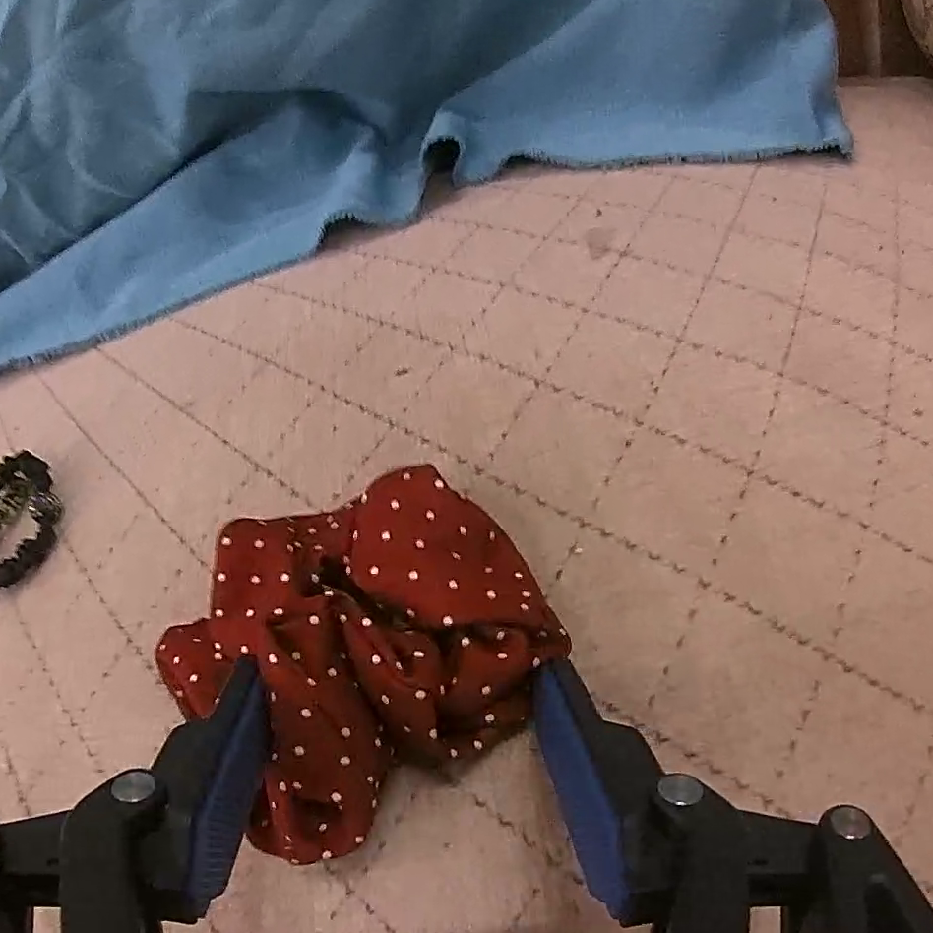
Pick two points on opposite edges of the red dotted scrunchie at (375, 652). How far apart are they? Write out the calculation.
Physical size ≈ 6.4 cm
Edges: (280, 517), (426, 768)
Apparent size = √((426 − 280)² + (768 − 517)²) = 290 px
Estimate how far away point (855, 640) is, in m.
0.103
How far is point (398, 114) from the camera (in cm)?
27.6
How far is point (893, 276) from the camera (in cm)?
14.7
